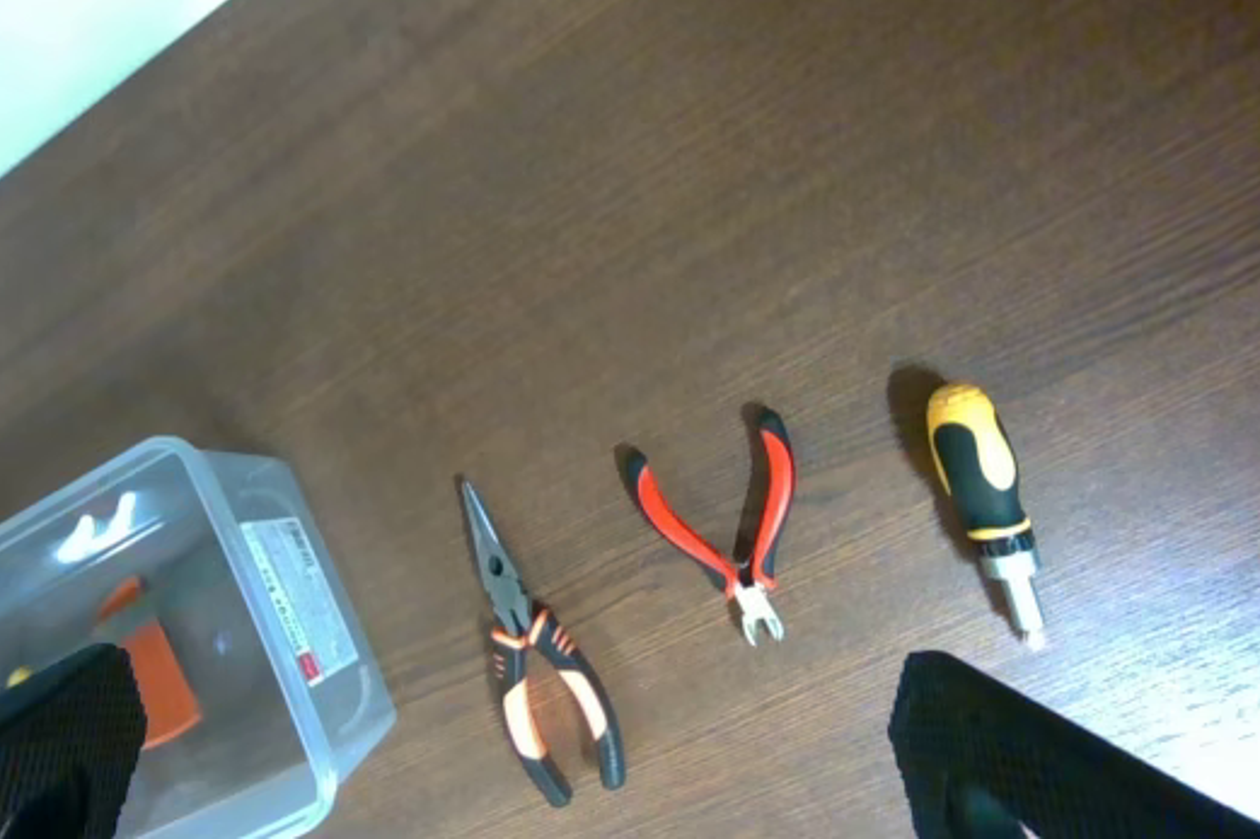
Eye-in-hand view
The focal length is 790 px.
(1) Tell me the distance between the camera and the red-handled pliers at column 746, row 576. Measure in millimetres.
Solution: 373
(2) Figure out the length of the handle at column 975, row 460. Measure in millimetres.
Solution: 75
